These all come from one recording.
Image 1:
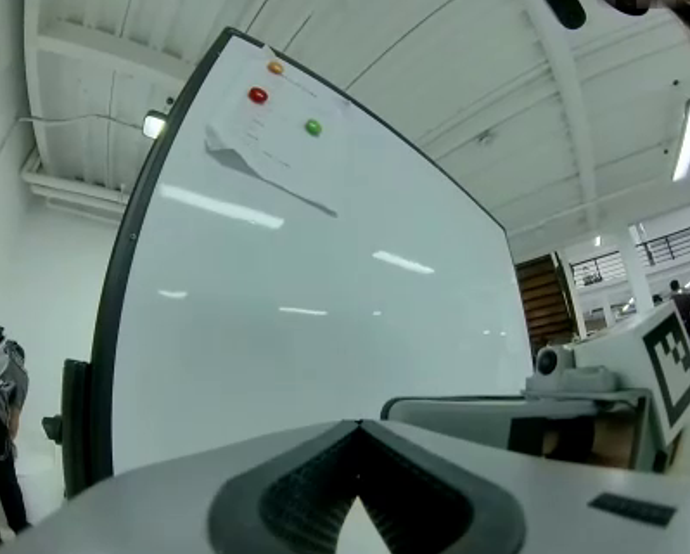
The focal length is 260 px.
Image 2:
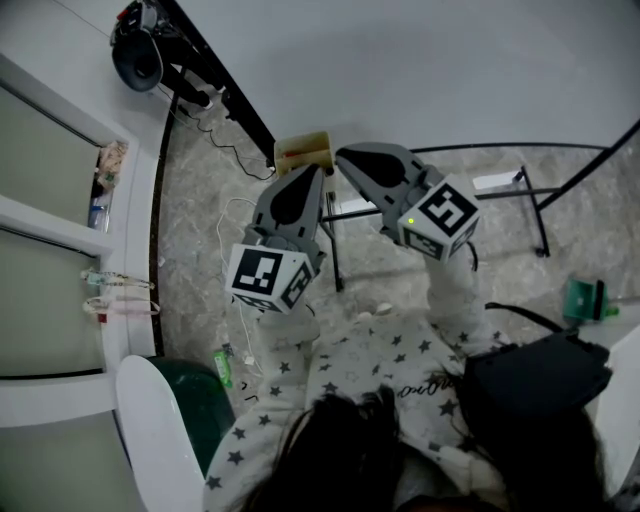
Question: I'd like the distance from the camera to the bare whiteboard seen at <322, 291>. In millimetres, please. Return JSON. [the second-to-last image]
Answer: {"answer_mm": 323}

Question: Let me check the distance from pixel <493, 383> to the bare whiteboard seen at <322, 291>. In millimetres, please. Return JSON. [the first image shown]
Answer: {"answer_mm": 545}

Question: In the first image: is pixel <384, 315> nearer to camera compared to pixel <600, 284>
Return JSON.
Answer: {"answer": true}

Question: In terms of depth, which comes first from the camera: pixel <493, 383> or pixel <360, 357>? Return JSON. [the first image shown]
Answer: {"answer": "pixel <360, 357>"}

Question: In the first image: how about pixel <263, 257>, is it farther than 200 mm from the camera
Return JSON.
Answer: {"answer": true}

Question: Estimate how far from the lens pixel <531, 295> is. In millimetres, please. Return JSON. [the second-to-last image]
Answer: {"answer_mm": 4227}

